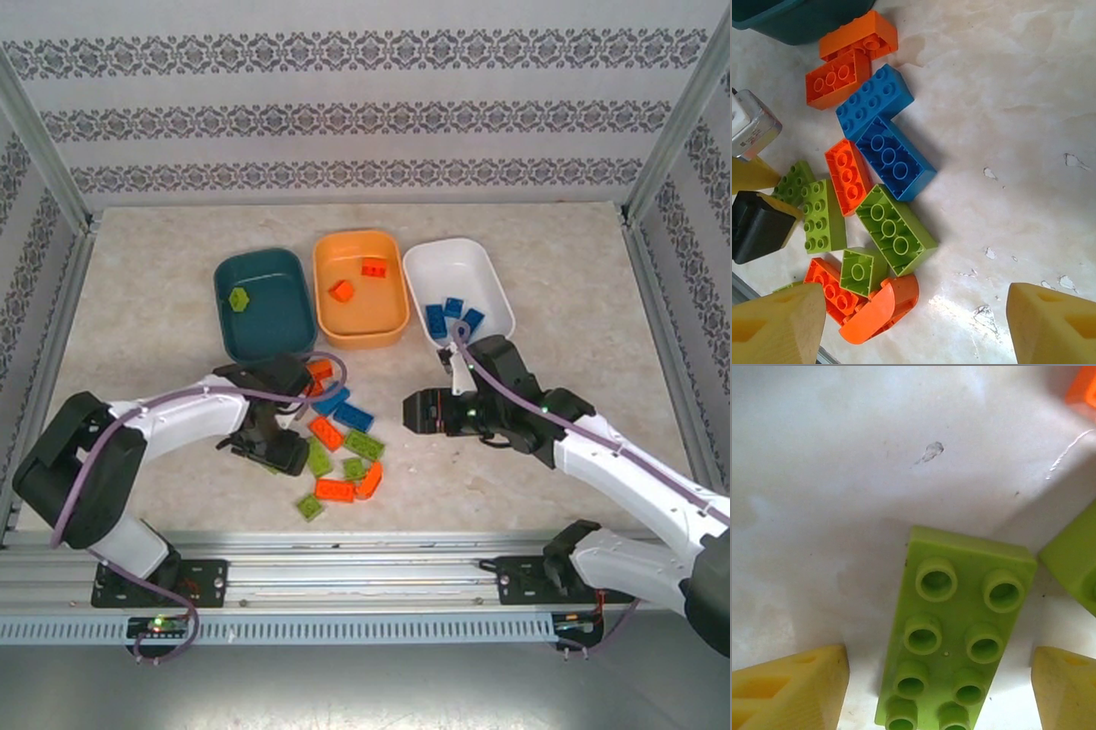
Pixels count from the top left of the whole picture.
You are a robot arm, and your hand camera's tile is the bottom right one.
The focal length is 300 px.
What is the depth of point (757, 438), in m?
0.07
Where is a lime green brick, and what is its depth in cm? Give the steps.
Location: (959, 593)
Edges: (892, 626), (1005, 648)
Apparent size = √((1005 - 892)² + (648 - 626)²) = 115 px
Real size ≈ 2.9 cm
Depth = focal length · real size / apparent size = 300 · 2.9 / 115 = 7.6 cm
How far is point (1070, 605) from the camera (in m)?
0.09
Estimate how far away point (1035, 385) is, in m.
0.07
